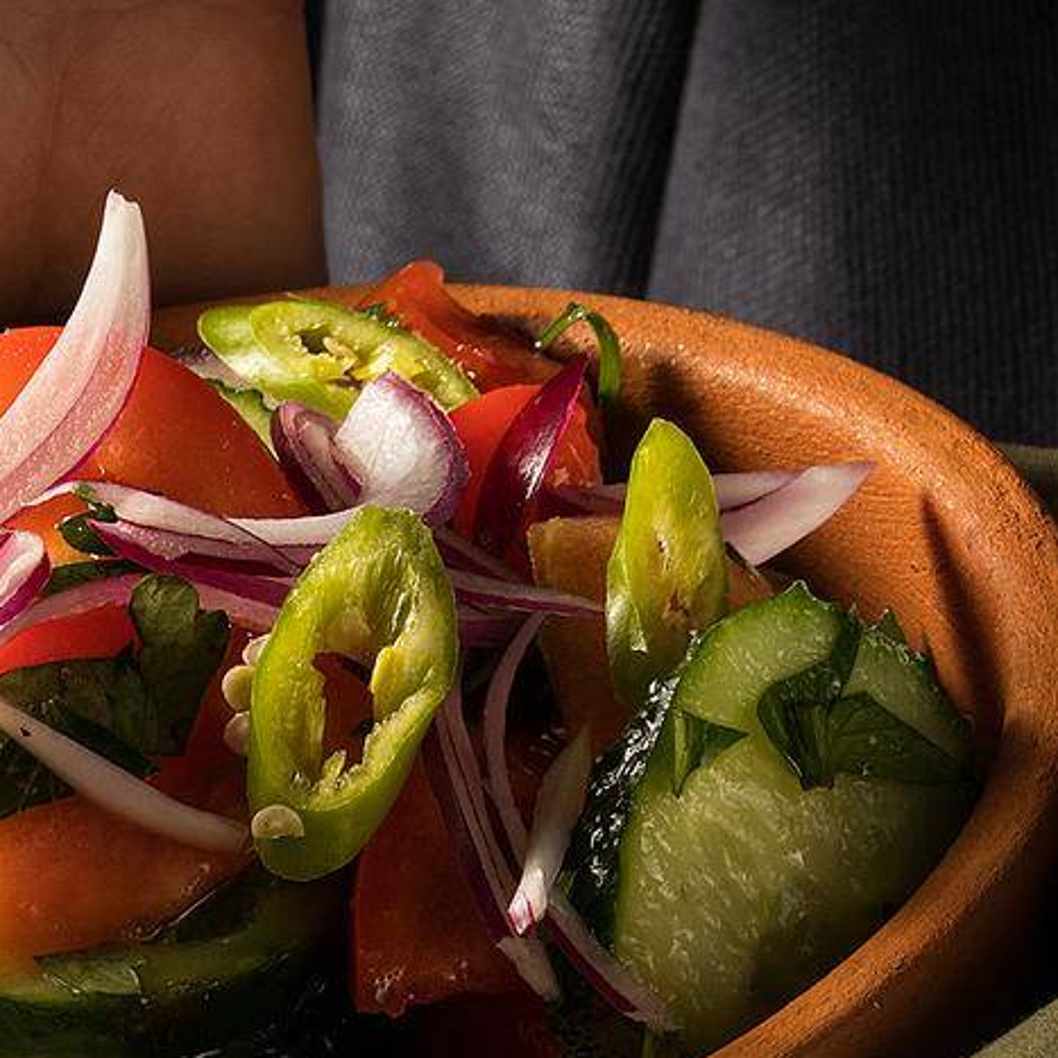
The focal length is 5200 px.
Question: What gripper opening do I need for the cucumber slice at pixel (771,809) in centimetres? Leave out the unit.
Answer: 3

